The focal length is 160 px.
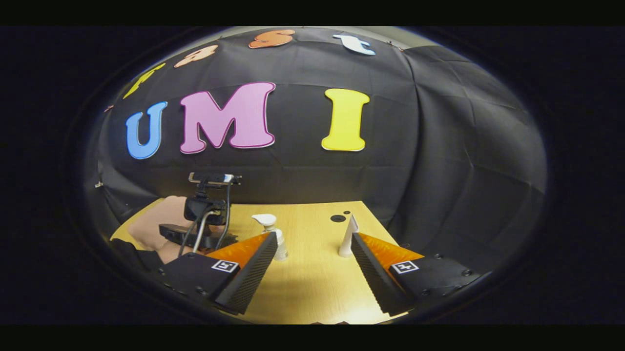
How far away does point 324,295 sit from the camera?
25.3 cm

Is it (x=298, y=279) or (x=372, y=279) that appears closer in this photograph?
(x=372, y=279)

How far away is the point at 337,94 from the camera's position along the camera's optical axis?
0.478 m

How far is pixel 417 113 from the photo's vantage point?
560 millimetres

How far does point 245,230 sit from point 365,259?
18.79 inches

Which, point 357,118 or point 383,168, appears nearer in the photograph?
point 357,118

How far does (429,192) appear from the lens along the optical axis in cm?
59.1

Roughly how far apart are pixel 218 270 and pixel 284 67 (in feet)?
2.040

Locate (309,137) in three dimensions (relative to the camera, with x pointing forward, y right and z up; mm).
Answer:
(520, -13, 168)

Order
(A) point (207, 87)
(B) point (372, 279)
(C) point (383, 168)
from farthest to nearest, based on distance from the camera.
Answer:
(C) point (383, 168), (A) point (207, 87), (B) point (372, 279)

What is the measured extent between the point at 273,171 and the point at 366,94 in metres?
0.498

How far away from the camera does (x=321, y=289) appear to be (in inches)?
10.60

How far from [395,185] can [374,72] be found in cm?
60.6

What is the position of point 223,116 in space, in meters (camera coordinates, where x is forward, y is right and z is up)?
(0.430, -0.309, 0.248)

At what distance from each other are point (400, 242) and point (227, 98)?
1.150 m

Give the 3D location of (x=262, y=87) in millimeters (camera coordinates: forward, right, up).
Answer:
(423, -172, 358)

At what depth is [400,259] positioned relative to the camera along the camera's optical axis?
83 mm

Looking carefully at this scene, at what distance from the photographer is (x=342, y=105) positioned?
0.496m

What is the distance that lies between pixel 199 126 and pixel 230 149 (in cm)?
17.1

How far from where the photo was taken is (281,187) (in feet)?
1.964

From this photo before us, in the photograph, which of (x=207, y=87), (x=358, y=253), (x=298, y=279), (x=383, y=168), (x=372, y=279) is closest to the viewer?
(x=372, y=279)

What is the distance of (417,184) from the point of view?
64.5cm
